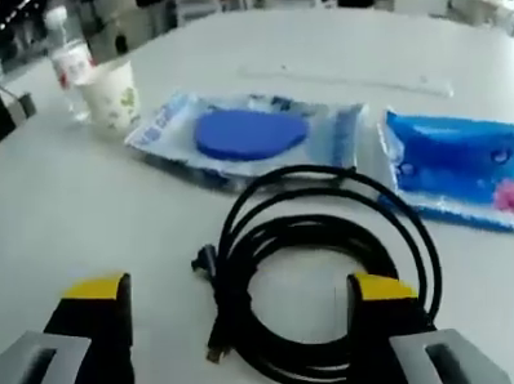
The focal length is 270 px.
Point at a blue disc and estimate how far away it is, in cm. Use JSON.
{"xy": [244, 132], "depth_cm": 23.9}
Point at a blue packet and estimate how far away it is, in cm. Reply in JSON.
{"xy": [457, 170], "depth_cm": 15.1}
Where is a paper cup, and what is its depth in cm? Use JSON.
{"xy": [113, 96], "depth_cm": 26.4}
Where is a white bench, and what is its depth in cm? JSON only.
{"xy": [52, 228], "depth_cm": 20.1}
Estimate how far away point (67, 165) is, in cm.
27.9
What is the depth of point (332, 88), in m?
0.301
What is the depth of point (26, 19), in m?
3.193
